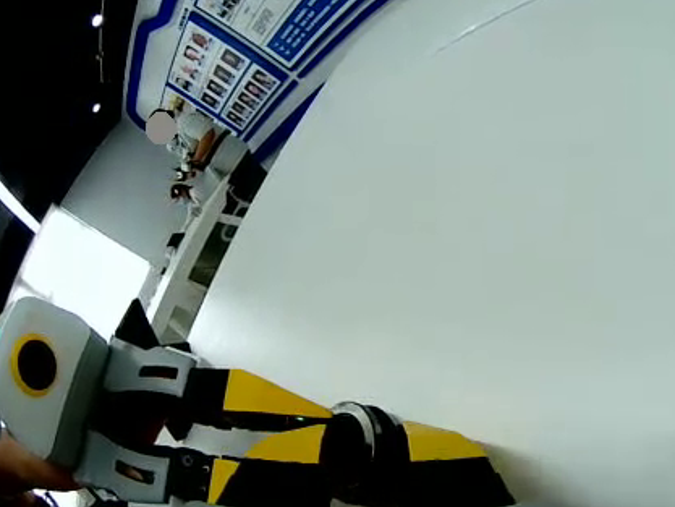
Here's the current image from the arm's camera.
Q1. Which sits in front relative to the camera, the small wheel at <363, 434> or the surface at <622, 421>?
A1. the surface at <622, 421>

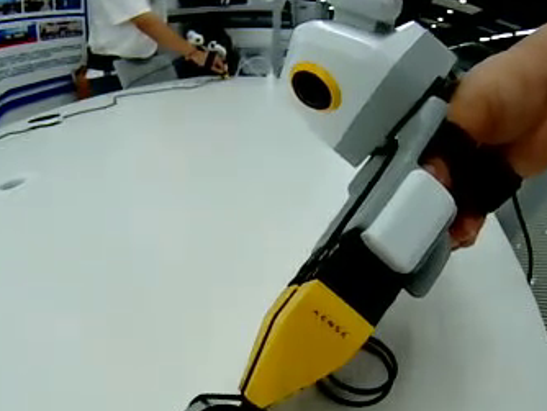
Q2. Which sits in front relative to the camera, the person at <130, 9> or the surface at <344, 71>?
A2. the surface at <344, 71>

